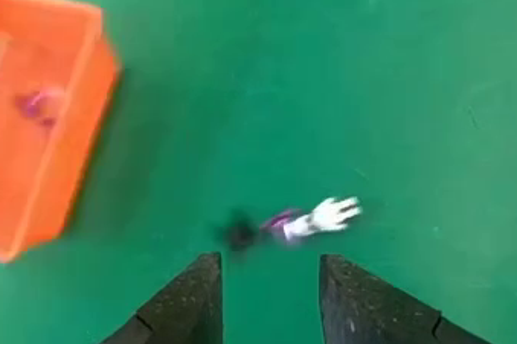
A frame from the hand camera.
Q: Seen from the camera, to align the gripper with the purple trinket, should I move the purple trinket left or right?
A: Right
Q: If a crop mistakenly cut the purple trinket out of the photo, which half was removed, right or left?
A: Left
